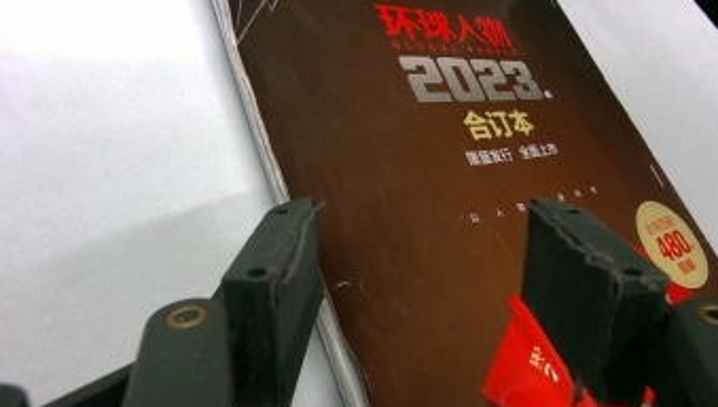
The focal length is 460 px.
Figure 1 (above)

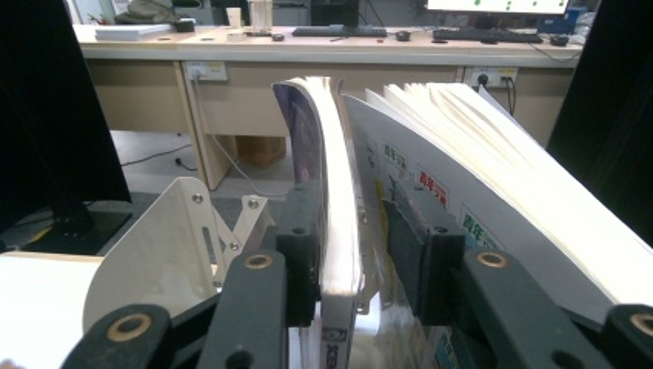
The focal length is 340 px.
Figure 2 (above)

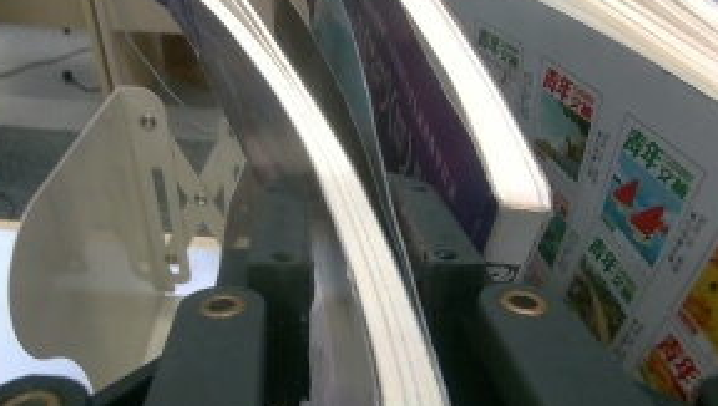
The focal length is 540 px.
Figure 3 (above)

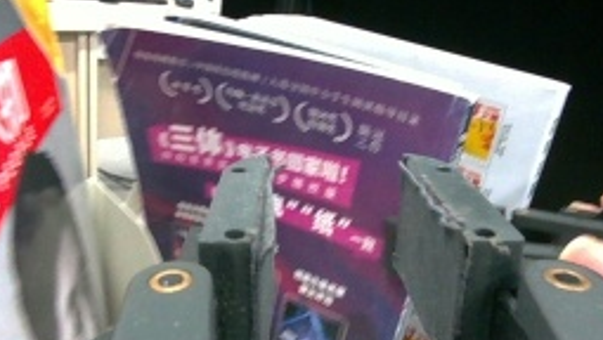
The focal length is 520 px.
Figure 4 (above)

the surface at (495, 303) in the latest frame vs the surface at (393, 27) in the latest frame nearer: The surface at (495, 303) in the latest frame.
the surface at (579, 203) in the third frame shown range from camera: 0.17 m.
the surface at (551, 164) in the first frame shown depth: 0.20 m.
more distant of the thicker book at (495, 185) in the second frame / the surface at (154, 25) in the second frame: The surface at (154, 25) in the second frame.
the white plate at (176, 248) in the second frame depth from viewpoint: 0.29 m.
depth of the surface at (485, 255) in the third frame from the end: 0.07 m.
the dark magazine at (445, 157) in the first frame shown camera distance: 0.17 m.
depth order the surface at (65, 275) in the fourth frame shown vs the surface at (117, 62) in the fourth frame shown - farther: The surface at (117, 62) in the fourth frame shown.
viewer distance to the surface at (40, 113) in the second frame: 1.23 m.
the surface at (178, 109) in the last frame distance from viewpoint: 0.27 m.
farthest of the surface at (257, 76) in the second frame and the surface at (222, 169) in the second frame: The surface at (222, 169) in the second frame.
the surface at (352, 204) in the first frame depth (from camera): 0.14 m.
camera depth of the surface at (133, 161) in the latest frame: 0.31 m.
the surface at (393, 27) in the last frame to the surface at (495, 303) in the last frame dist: 1.26 m.
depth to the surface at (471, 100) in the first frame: 0.19 m.
